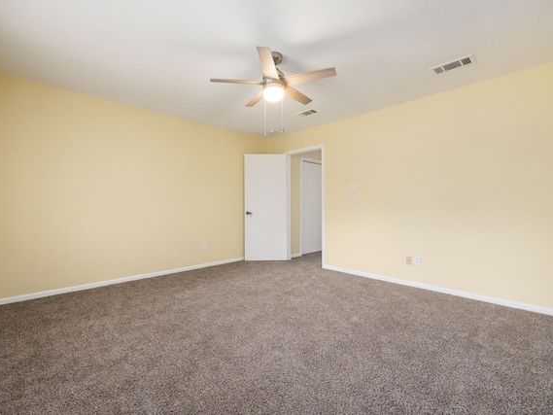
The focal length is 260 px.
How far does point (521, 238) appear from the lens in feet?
8.94

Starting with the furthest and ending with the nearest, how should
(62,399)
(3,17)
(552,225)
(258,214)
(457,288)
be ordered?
(258,214) > (457,288) > (552,225) > (3,17) > (62,399)

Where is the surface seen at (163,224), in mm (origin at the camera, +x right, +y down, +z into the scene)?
(-1730, 252, 4029)

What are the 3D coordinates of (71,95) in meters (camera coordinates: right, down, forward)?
(-2.49, -1.36, 3.19)

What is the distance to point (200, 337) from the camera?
2.12m

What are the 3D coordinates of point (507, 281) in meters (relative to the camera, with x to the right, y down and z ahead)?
(2.44, 0.78, 2.80)

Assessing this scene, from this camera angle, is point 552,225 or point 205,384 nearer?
point 205,384

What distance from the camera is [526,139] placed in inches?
106

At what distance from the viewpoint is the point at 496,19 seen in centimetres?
197

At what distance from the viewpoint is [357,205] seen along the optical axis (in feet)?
13.3

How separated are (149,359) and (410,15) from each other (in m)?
3.07

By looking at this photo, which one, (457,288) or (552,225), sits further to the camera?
(457,288)

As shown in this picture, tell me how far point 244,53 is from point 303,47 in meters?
0.53

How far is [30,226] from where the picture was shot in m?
2.94

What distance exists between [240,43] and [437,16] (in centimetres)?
151

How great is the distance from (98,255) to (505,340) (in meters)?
4.34

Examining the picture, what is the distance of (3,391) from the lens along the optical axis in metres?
1.48

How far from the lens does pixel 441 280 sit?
10.7 ft

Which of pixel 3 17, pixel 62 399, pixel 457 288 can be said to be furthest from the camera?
pixel 457 288

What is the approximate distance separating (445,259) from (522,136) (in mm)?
1525

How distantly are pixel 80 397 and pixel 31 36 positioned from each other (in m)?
2.72

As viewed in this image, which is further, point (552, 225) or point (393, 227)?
point (393, 227)

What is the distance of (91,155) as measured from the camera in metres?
3.34
